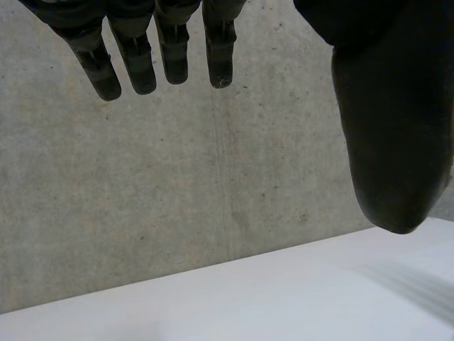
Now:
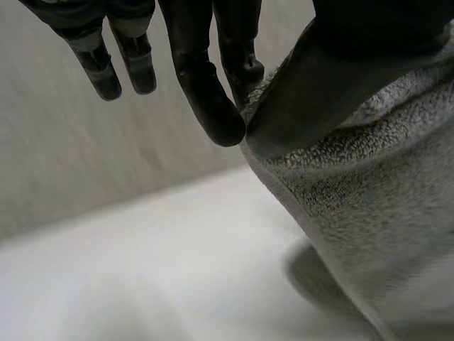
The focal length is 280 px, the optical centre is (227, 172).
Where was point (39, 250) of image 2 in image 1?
[142, 301]
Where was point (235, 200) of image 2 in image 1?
[325, 278]
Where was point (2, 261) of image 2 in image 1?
[113, 306]
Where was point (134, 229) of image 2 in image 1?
[224, 295]
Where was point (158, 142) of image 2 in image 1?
[250, 208]
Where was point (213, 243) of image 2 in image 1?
[306, 328]
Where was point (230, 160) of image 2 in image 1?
[317, 229]
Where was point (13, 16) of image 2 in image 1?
[151, 105]
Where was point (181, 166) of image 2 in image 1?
[269, 232]
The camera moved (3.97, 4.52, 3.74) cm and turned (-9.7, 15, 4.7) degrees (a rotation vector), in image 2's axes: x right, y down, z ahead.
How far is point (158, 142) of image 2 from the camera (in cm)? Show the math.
In image 1: (250, 208)
Lens distortion: small
With the camera's turn undone = (250, 208) rotated by (9.7, -15, -4.7) degrees = (177, 161)
Disparity in x = 177 − 158 = 19 px
Pixels from centre = 177 − 227 = -50 px
Depth = (focal length × move right − pixels from centre × move ahead) / disparity = (280 × 3.97 − (-50) × 3.74) / 19 = (1111.6 − (-187)) / 19 = 1298.6 / 19 = 68.3 cm
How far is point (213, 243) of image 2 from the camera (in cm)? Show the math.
In image 1: (306, 328)
Lens distortion: small
With the camera's turn undone = (306, 328) rotated by (9.7, -15, -4.7) degrees = (237, 263)
Disparity in x = 237 − 213 = 24 px
Pixels from centre = 237 − 227 = 10 px
Depth = (focal length × move right − pixels from centre × move ahead) / disparity = (280 × 3.97 − 10 × 3.74) / 24 = (1111.6 − 37.4) / 24 = 1074.2 / 24 = 44.8 cm
